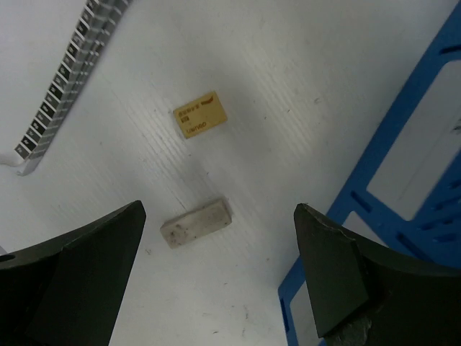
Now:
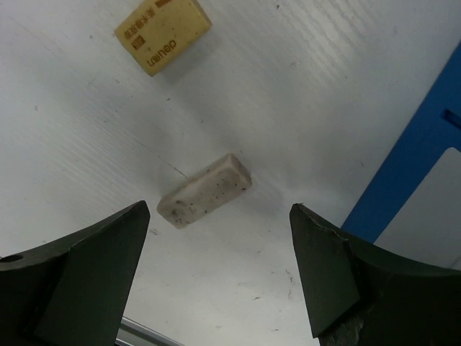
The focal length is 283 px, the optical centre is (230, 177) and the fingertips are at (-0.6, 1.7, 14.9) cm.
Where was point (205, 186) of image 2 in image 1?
[199, 217]
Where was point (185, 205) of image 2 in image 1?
[182, 229]
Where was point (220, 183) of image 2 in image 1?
[210, 216]
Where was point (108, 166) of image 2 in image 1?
[132, 191]
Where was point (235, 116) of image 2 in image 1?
[229, 174]
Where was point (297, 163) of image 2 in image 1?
[263, 213]
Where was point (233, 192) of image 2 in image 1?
[217, 225]
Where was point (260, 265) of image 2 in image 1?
[224, 297]
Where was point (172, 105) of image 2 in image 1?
[191, 159]
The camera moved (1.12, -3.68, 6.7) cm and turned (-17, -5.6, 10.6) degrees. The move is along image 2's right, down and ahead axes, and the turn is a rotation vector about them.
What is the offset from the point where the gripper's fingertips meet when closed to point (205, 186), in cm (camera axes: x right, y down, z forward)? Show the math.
Same point in image 1: (199, 217)
Lens distortion: small
With the camera's turn undone = (199, 217) rotated by (17, 5.6, -10.6) degrees = (227, 135)
Shift in y = 135 - 186 = -51 px
Pixels from centre = 135 - 177 = -42 px
Depth = (focal length · move down - pixels from centre · move ahead) / shift = (283 · (-3.68) - (-42) · 6.7) / (-51) = (-1041.44 - (-281.4)) / (-51) = -760.04 / (-51) = 14.9 cm
Right of the camera = (x - centre x) · depth / focal length = (205 - 230) · 14.9 / 283 = -1.3 cm
Down from the camera = (y - centre y) · depth / focal length = (186 - 177) · 14.9 / 283 = 0.5 cm
From the fingertips = (right, down, depth) - fingertips = (-1.3, 0.5, 14.9) - (-0.6, 1.7, 14.9) = (-0.7, -1.2, 0.0) cm
Would closing now pinch that exact spot? maybe
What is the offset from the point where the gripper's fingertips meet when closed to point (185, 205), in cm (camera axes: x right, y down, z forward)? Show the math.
Same point in image 1: (182, 229)
Lens distortion: small
With the camera's turn undone = (182, 229) rotated by (17, 5.6, -10.6) degrees = (213, 150)
Shift in y = 150 - 205 = -55 px
Pixels from centre = 150 - 177 = -27 px
Depth = (focal length · move down - pixels from centre · move ahead) / shift = (283 · (-3.68) - (-27) · 6.7) / (-55) = (-1041.44 - (-180.9)) / (-55) = -860.54 / (-55) = 15.6 cm
Right of the camera = (x - centre x) · depth / focal length = (185 - 230) · 15.6 / 283 = -2.5 cm
Down from the camera = (y - centre y) · depth / focal length = (205 - 177) · 15.6 / 283 = 1.5 cm
From the fingertips = (right, down, depth) - fingertips = (-2.5, 1.5, 15.6) - (-0.6, 1.7, 14.9) = (-1.9, -0.2, 0.7) cm
Would closing now pinch that exact spot? yes
